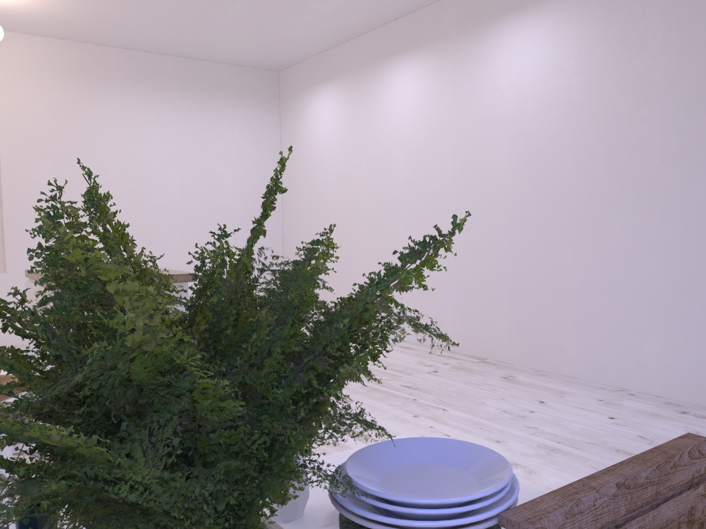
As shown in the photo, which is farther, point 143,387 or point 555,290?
point 555,290

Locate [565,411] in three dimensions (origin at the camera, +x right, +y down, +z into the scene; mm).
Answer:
(1204, 836, 3473)

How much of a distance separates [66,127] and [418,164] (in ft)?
11.3

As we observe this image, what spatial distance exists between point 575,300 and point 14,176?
5.05m

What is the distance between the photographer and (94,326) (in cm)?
52

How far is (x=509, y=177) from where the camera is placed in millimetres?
4574

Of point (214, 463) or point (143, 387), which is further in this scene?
point (214, 463)

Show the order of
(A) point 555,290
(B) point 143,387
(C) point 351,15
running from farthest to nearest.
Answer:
(C) point 351,15 → (A) point 555,290 → (B) point 143,387

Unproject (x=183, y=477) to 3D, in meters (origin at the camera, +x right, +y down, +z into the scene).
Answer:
(-0.12, 0.15, 0.42)

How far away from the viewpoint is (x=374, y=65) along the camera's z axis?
229 inches

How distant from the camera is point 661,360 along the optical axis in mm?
3705

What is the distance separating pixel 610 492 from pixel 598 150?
384 centimetres

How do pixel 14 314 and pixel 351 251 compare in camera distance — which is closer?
pixel 14 314

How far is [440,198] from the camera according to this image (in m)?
5.18

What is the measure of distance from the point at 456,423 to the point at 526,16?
2921 mm

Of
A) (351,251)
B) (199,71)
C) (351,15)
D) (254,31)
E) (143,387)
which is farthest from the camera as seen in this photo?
(199,71)

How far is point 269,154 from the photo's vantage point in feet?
23.8

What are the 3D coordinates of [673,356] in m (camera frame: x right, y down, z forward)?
(1.91, 0.55, 3.64)

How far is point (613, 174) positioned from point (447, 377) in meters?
1.74

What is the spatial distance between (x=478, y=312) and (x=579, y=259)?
102 centimetres

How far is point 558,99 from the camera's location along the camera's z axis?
13.8 ft

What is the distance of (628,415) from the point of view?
3.38 metres

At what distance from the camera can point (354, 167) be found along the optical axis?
615 cm
